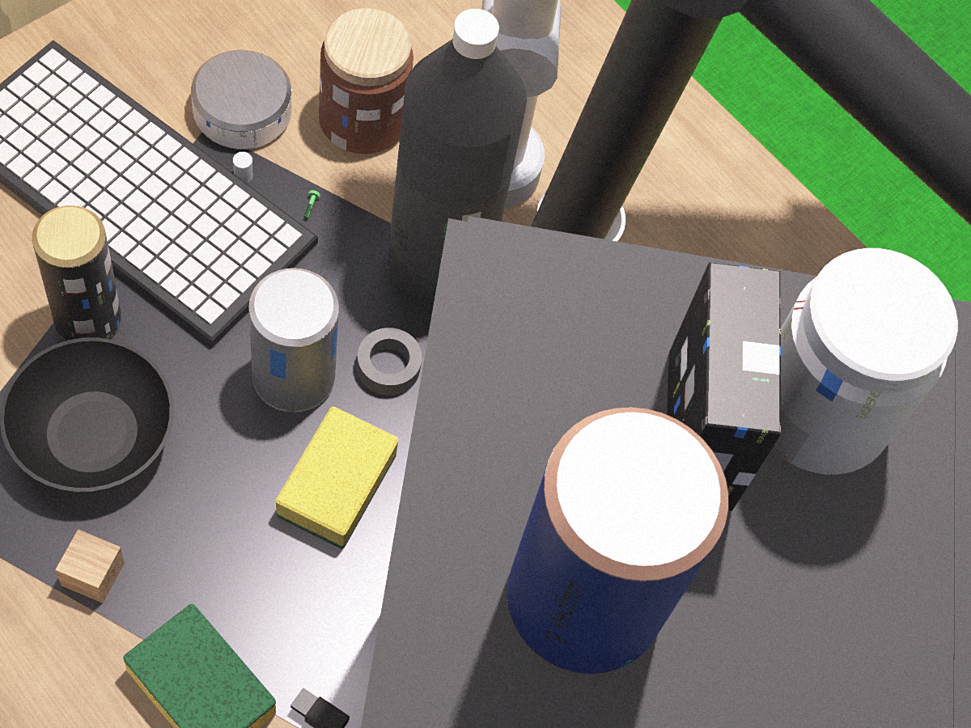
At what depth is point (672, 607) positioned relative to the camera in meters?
0.62

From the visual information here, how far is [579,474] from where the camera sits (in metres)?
0.58

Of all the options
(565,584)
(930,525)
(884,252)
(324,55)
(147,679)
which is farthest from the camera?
(324,55)

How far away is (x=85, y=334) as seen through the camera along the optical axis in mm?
1303

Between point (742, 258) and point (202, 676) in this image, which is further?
point (742, 258)

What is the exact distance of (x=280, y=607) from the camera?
1245 millimetres

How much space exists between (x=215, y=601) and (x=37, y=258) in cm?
28.6

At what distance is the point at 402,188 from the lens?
1.26 metres

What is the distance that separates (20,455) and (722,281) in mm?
734

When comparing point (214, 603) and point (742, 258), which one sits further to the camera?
point (742, 258)

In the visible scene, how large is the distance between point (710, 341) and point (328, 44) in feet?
2.50

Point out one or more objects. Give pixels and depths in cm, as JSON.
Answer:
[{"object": "cap", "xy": [243, 167], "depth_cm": 138.7}]

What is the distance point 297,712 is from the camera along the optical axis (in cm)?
120.3

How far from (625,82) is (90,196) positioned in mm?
658

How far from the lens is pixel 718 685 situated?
2.233 ft

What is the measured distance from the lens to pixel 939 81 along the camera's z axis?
76.5cm

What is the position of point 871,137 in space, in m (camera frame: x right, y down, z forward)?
(0.606, -0.355, 2.602)

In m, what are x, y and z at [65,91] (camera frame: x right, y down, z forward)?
(-0.357, -0.232, 1.412)
